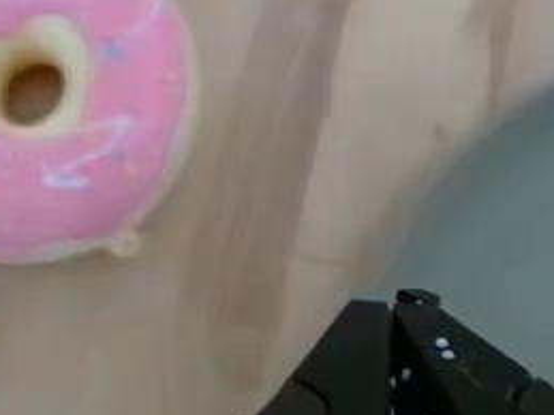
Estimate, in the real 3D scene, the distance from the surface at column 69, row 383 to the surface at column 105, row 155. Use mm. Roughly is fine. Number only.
60
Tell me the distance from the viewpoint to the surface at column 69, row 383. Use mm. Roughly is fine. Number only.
176
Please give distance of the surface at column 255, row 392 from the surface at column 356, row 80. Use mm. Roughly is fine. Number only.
86
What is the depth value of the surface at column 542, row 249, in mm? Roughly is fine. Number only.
176
